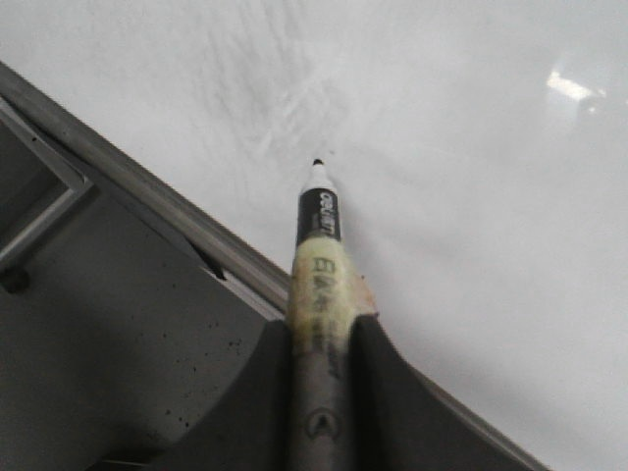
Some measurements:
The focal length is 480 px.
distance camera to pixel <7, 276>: 119.9 centimetres.
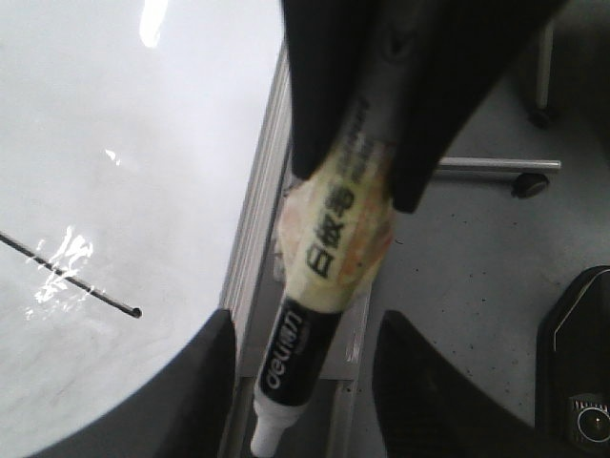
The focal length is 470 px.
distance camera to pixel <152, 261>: 23.4 centimetres.
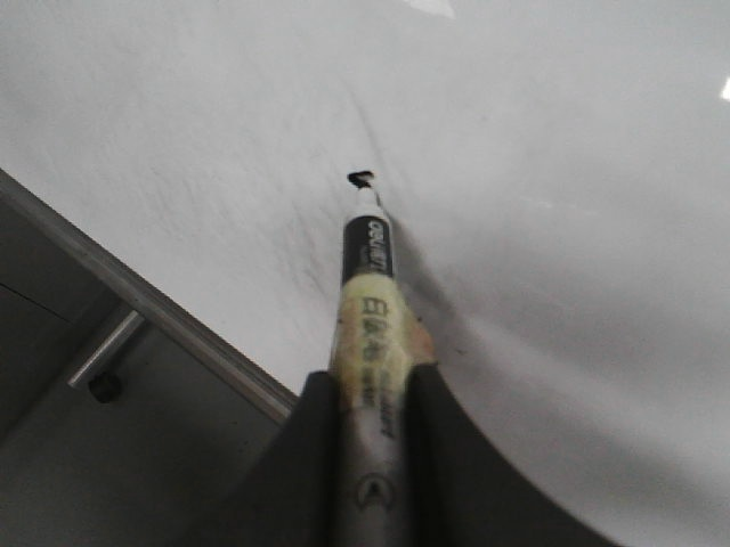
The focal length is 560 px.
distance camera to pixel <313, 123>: 18.8 centimetres.
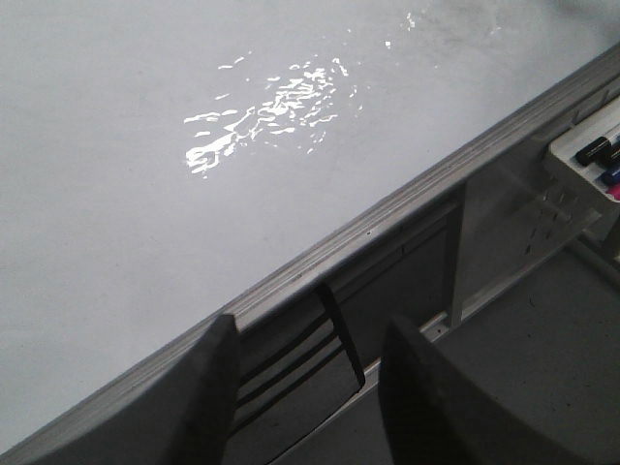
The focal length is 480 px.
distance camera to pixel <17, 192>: 23.4 centimetres.
